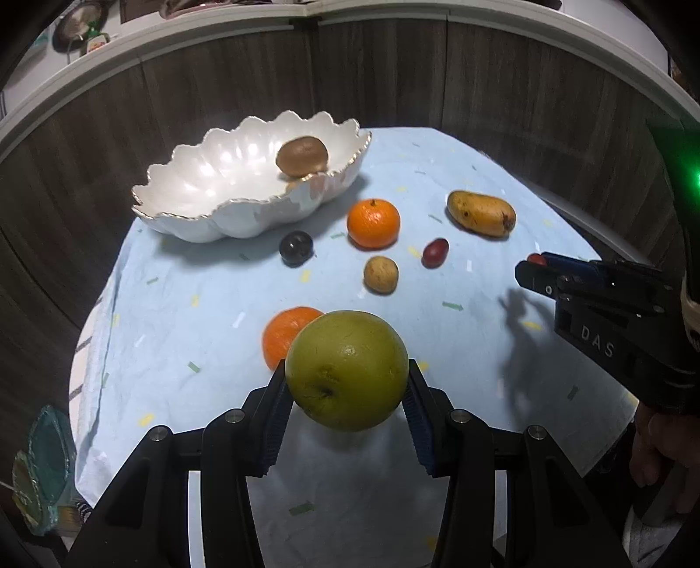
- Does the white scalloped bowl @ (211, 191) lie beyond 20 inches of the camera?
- no
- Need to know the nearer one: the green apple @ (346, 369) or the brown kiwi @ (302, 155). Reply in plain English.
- The green apple is in front.
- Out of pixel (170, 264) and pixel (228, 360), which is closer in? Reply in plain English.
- The closer one is pixel (228, 360).
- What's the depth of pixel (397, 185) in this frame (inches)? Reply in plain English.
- The camera is 12.0 inches from pixel (397, 185).
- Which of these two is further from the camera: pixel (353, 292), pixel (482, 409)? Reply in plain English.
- Pixel (353, 292) is more distant.
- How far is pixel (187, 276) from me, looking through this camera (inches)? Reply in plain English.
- About 8.7 inches from the camera.
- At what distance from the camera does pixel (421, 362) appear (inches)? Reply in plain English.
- About 6.4 inches from the camera.
